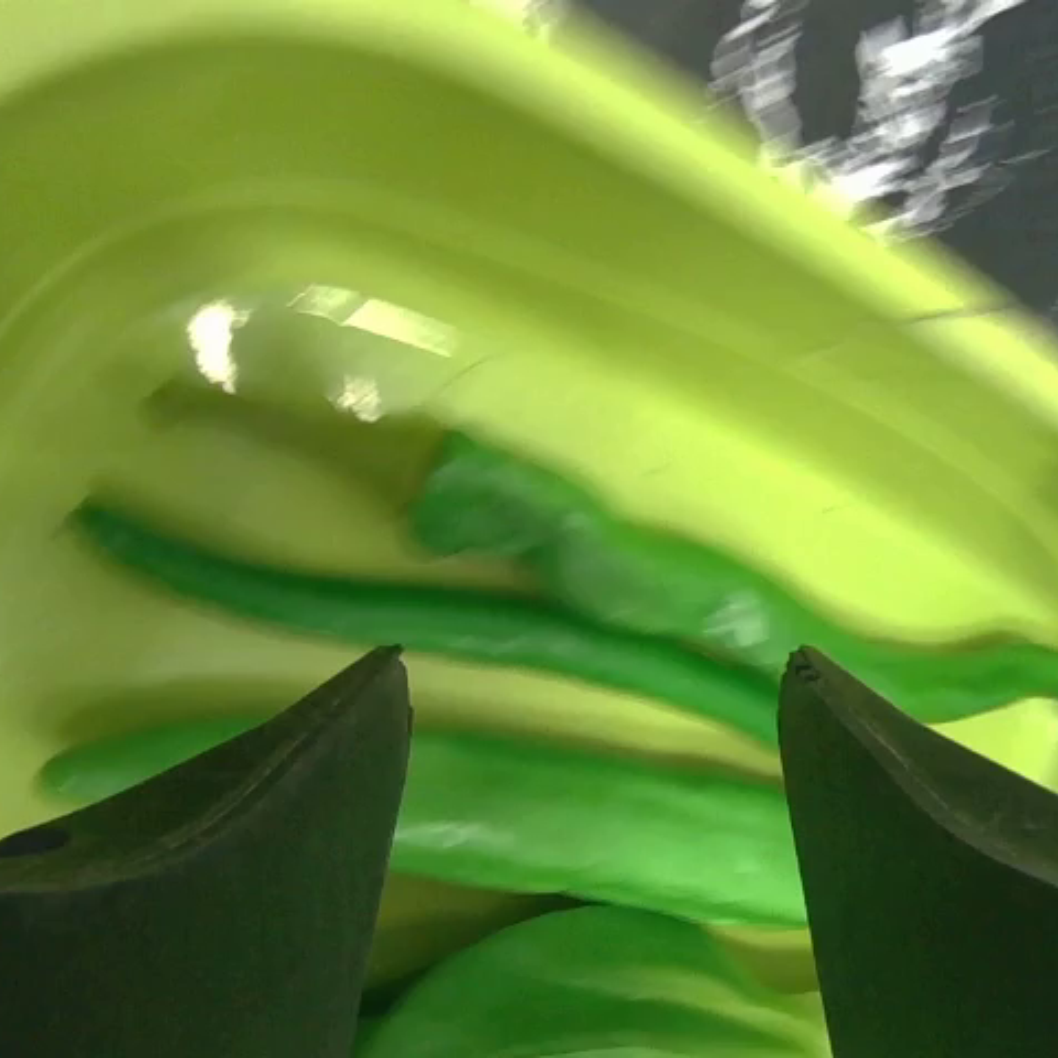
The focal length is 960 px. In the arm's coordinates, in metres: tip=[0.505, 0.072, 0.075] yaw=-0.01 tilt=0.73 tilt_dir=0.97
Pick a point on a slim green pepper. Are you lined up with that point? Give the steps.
Slim green pepper: at (638, 578)
Where the gripper would land if it went straight down: (472, 566)
Gap right in the picture ≈ 0.032 m
Gap up in the picture ≈ -0.005 m
Picture right, in the arm's axes = (cos(yaw), sin(yaw)) = (cos(-0.01), sin(-0.01)) = (1.000, -0.010)
Picture up, in the arm's axes = (-sin(yaw), cos(yaw)) = (0.010, 1.000)
Move = gap right × picture right + gap up × picture up = 0.032 × (1.000, -0.010) + (-0.005) × (0.010, 1.000) = (0.032, -0.005) m
Target = tip + move = (0.505, 0.072) + (0.032, -0.005) = (0.537, 0.067) m
Length of the move = √(0.032² + (-0.005)²) = 0.032 m
Lined up (within 0.02 m)? 0.032 ≥ 0.02, so no
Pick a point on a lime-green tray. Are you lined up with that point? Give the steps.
Lime-green tray: at (84, 203)
Where the gripper would land if it went straight down: (472, 566)
Gap right in the picture ≈ -0.062 m
Gap up in the picture ≈ 0.068 m
Picture right, in the arm's axes = (cos(yaw), sin(yaw)) = (cos(-0.01), sin(-0.01)) = (1.000, -0.010)
Picture up, in the arm's axes = (-sin(yaw), cos(yaw)) = (0.010, 1.000)
Move = gap right × picture right + gap up × picture up = -0.062 × (1.000, -0.010) + 0.068 × (0.010, 1.000) = (-0.061, 0.069) m
Target = tip + move = (0.505, 0.072) + (-0.061, 0.069) = (0.444, 0.141) m
Length of the move = √((-0.061)² + 0.069²) = 0.092 m
Lined up (within 0.02 m)? 0.092 ≥ 0.02, so no
